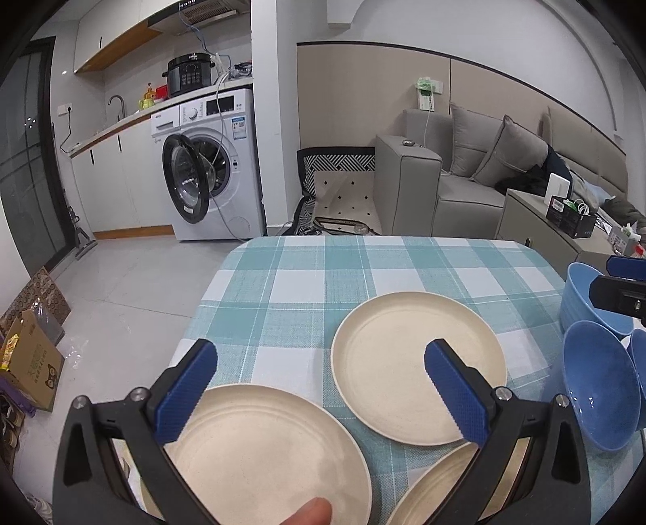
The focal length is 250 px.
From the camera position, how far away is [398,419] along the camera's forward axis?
0.640 feet

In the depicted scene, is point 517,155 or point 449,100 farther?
point 449,100

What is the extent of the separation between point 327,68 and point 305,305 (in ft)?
5.354

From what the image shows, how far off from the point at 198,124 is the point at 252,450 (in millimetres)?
1321

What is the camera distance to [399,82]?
123.6cm

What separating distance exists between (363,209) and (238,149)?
967mm

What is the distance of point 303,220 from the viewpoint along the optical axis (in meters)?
1.563

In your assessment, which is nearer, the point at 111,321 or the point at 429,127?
the point at 111,321

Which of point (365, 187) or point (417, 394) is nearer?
point (417, 394)

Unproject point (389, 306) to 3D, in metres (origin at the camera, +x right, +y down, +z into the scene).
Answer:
(0.086, 0.048, 0.302)

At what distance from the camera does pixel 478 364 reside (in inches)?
8.87

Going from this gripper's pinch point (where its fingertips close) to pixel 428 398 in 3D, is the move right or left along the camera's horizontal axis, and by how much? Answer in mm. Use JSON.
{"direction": "right", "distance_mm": 111}

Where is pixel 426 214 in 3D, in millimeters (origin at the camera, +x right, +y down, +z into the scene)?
(460, -237, 1001)

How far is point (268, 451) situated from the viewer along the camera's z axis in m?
0.171

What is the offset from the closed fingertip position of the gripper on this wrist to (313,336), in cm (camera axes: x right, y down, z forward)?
(-1.0, 4.7, 15.8)

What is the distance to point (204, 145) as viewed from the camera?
1.049 metres

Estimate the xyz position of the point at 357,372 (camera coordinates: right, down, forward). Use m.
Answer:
(0.038, 0.108, 0.239)

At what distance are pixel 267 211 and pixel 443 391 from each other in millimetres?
1334

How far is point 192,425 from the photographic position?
179 mm

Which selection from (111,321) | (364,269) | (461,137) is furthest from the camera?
(461,137)

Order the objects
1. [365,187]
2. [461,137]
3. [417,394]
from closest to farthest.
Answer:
1. [417,394]
2. [461,137]
3. [365,187]

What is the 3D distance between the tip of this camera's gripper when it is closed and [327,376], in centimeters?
13.7

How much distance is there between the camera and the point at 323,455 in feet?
0.545

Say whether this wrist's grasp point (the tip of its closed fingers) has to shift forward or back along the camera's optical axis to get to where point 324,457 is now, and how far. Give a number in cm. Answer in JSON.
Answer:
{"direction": "forward", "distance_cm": 3.4}

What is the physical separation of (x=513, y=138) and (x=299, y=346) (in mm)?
1381

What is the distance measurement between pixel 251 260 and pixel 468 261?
0.398m

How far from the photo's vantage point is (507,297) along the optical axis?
321 mm
